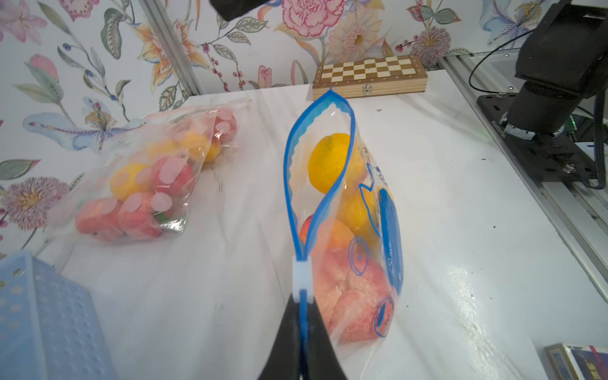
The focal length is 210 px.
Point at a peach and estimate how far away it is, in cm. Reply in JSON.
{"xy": [172, 174], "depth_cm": 30.2}
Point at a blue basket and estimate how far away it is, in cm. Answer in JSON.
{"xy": [51, 339], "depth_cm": 18.3}
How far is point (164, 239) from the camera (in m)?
0.312
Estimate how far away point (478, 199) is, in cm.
27.2
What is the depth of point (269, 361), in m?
0.060
